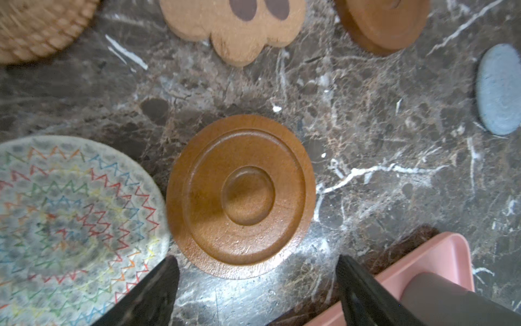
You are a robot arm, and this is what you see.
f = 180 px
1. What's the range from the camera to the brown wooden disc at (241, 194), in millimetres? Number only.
130
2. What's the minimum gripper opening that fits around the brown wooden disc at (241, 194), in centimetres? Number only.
10.8
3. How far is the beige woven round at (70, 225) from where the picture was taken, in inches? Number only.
4.0
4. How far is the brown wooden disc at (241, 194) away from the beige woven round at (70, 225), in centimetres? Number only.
9.8
